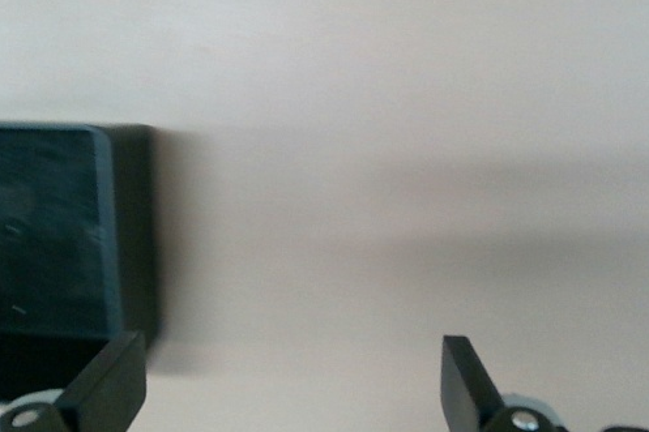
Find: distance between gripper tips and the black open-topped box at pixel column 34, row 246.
approximately 44.1 centimeters
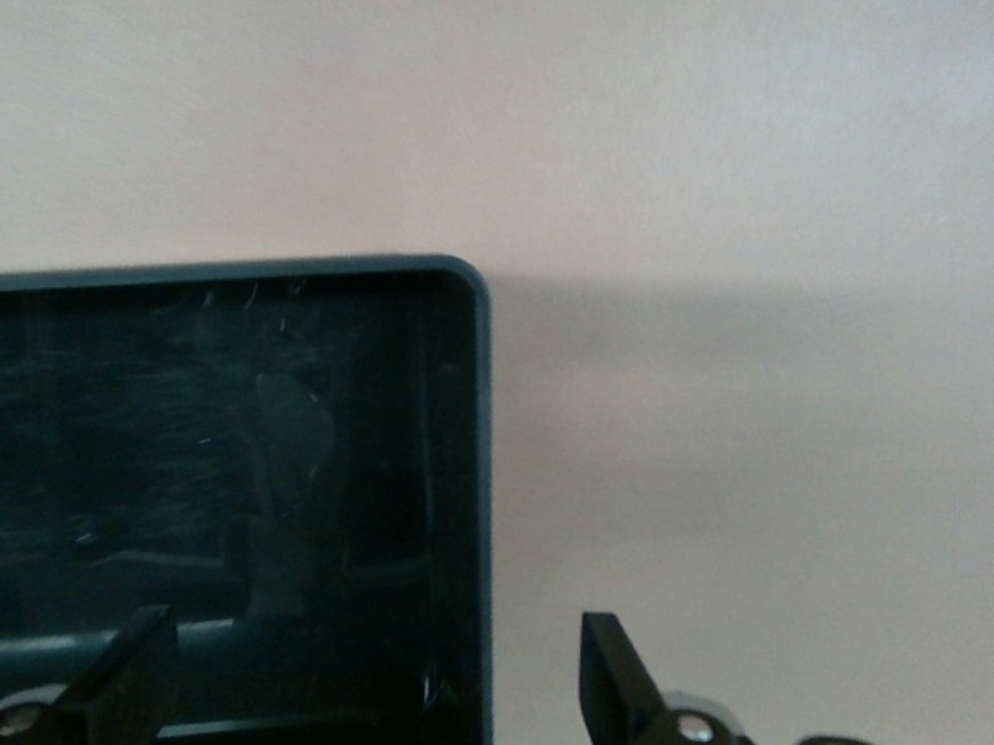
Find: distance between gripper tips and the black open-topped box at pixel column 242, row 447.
approximately 14.4 centimeters
